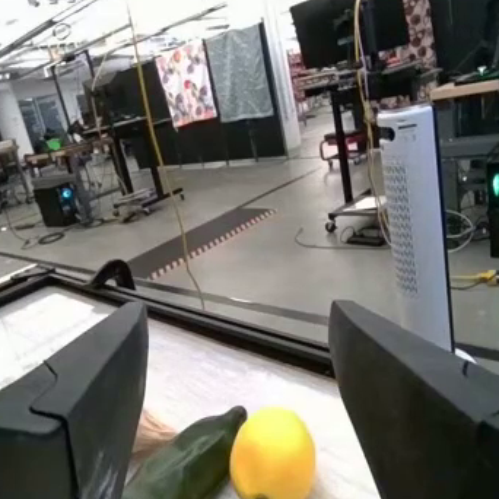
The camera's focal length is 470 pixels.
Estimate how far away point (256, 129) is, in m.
6.215
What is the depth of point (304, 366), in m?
0.416
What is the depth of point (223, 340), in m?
0.491
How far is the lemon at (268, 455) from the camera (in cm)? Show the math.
True size ≈ 5.0 cm
Edge pixels: (231, 455), (315, 455)
Size in pixels = 315 - 231 = 84 px
Depth = focal length * true size / size in pixels = 470 * 5.0 / 84 = 28.0 cm
